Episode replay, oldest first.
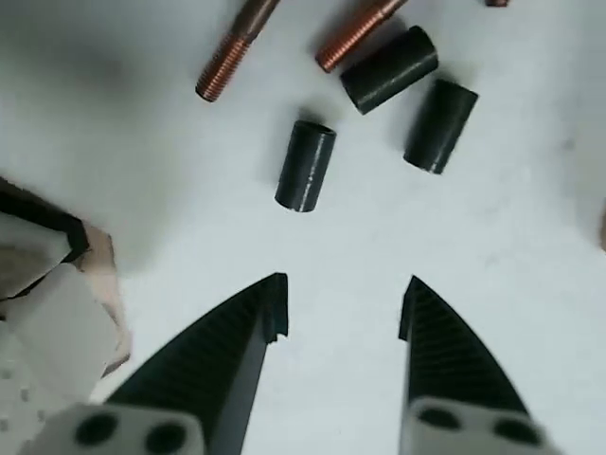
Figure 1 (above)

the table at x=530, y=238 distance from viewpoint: 210 millimetres
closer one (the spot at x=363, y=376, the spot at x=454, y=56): The spot at x=454, y=56
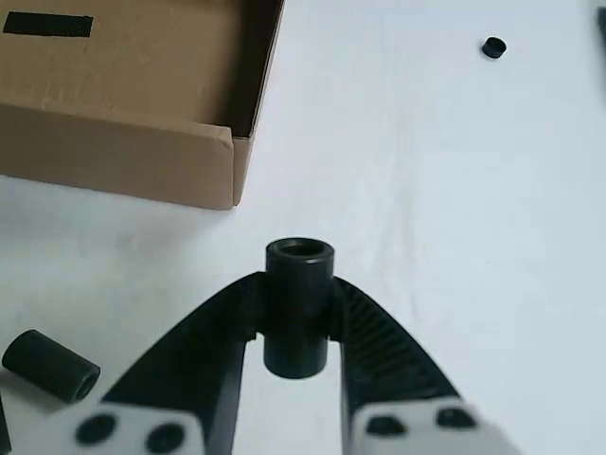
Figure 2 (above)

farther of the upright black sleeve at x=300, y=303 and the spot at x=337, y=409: The spot at x=337, y=409
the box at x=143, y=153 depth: 184 millimetres
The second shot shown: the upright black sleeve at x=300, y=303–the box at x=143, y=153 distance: 106 millimetres
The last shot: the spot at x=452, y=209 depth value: 259 millimetres
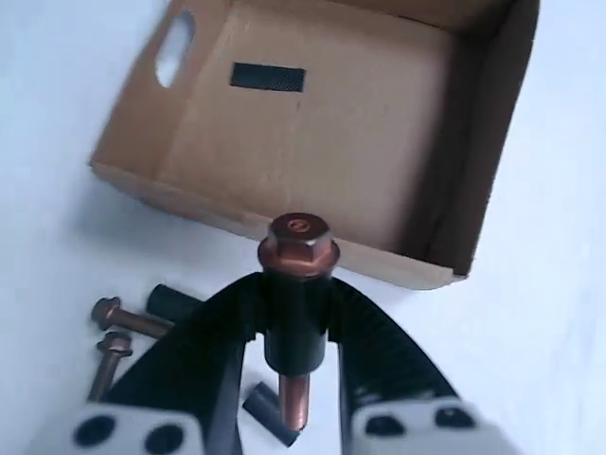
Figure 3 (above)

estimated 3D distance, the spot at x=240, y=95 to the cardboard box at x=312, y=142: 60 millimetres
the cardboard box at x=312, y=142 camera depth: 277 millimetres
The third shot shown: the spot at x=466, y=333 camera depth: 252 millimetres
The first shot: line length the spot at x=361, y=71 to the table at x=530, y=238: 120 millimetres
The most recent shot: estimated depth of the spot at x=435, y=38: 290 millimetres
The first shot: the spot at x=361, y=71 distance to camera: 160 millimetres
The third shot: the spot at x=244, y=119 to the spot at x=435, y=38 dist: 140 millimetres
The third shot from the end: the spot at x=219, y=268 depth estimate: 201 millimetres
